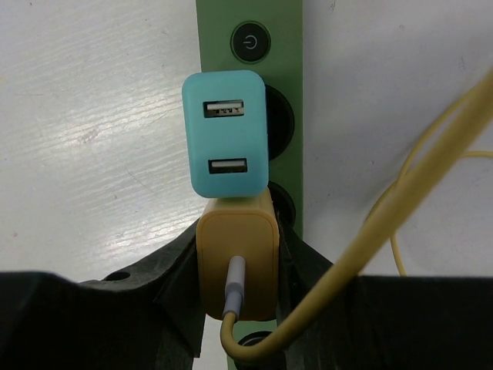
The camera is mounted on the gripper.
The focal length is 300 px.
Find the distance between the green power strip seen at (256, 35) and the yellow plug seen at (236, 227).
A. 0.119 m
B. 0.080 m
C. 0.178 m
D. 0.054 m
B
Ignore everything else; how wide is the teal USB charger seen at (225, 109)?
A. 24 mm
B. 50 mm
A
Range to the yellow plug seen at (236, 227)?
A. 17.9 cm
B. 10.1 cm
B
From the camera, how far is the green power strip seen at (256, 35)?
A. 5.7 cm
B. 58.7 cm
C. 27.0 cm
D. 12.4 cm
D
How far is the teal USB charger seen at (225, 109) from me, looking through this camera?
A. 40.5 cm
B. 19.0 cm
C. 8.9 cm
C
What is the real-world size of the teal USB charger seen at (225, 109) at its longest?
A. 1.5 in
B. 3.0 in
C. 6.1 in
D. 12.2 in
A
